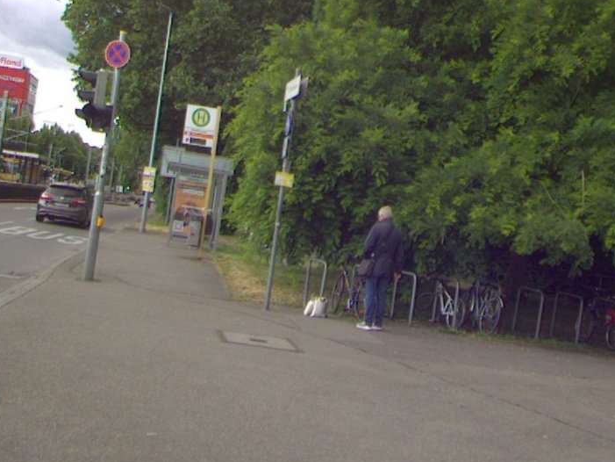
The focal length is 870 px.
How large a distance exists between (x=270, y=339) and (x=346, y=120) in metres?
6.20

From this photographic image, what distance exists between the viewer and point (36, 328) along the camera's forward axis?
882 centimetres

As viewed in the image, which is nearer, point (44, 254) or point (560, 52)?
point (560, 52)

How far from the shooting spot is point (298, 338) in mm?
10768

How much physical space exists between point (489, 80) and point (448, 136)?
1500 mm

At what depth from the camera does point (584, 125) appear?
14.6m

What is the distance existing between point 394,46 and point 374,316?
583cm

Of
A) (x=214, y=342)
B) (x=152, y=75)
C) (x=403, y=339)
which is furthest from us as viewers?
(x=152, y=75)

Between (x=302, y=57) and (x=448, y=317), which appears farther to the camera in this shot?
(x=302, y=57)

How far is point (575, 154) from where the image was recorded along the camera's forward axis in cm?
1452

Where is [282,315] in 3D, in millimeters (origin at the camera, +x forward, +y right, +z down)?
(12945, -359, 1204)

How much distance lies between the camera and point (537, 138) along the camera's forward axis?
49.5 feet

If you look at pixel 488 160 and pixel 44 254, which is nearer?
pixel 488 160

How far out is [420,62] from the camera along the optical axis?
1726 cm

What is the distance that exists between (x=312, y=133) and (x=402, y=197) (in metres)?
1.93

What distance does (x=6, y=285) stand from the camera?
498 inches

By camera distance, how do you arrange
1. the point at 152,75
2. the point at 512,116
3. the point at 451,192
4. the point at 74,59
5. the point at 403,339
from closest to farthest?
1. the point at 403,339
2. the point at 451,192
3. the point at 512,116
4. the point at 152,75
5. the point at 74,59

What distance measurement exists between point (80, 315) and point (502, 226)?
21.4ft

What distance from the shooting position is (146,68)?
152ft

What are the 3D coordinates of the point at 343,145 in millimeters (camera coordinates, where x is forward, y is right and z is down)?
(15110, 635, -1452)

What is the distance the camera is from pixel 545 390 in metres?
9.51

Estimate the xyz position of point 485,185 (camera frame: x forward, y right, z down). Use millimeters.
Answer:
(14908, 3095, -754)

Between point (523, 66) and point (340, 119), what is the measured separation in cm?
336
